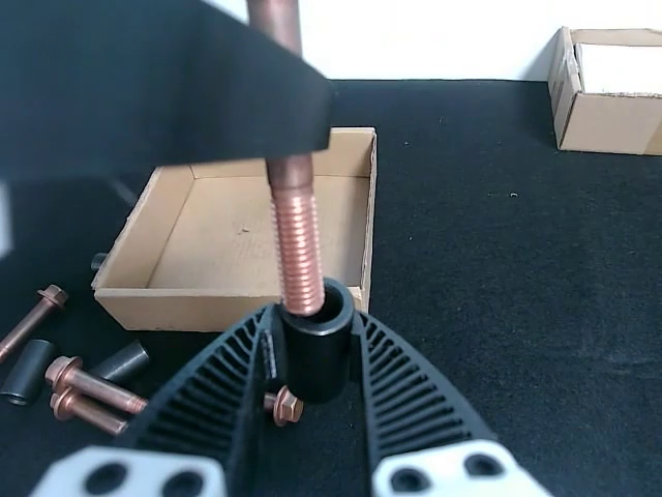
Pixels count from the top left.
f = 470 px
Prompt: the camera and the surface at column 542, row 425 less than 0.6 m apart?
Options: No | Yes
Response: Yes

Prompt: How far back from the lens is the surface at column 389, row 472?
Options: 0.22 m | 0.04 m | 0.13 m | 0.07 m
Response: 0.07 m

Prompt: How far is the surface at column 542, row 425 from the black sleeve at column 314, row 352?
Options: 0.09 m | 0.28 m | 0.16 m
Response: 0.16 m

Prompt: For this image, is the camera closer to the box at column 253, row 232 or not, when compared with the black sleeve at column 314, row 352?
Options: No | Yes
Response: No

